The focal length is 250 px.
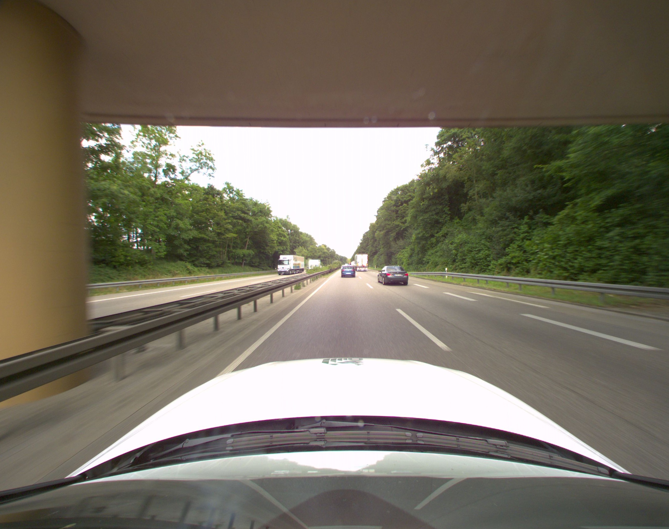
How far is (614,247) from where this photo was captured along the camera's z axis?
1064cm

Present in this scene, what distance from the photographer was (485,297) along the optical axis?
11287 mm

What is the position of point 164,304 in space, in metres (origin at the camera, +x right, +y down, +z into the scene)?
(-4.82, 1.12, 6.90)

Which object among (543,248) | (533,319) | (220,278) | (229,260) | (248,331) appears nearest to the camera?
(248,331)

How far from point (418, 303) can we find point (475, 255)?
1479 cm

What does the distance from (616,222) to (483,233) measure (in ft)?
35.4

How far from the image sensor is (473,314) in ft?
24.6

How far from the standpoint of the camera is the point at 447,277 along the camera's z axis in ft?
74.6

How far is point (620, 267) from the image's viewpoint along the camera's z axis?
10.3 metres

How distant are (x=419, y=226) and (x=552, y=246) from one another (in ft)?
70.5

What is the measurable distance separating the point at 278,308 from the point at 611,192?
15.0 meters

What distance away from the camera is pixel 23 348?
2.92 meters

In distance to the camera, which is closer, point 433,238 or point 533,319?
point 533,319

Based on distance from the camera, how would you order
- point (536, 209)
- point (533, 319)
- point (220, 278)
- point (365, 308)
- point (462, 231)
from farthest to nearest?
point (220, 278) > point (462, 231) > point (536, 209) > point (365, 308) > point (533, 319)

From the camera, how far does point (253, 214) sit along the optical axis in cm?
5084

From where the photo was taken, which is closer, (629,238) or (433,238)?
(629,238)

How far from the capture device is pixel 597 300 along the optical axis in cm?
872

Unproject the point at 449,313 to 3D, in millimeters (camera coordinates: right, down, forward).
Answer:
(3347, 1523, 7584)

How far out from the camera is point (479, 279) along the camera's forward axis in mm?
19391

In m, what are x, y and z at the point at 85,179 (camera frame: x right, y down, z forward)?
(-3.61, -1.17, 3.56)

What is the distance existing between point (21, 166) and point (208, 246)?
3682 centimetres

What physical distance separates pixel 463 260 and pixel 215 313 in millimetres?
24386

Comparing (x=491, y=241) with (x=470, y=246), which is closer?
(x=491, y=241)
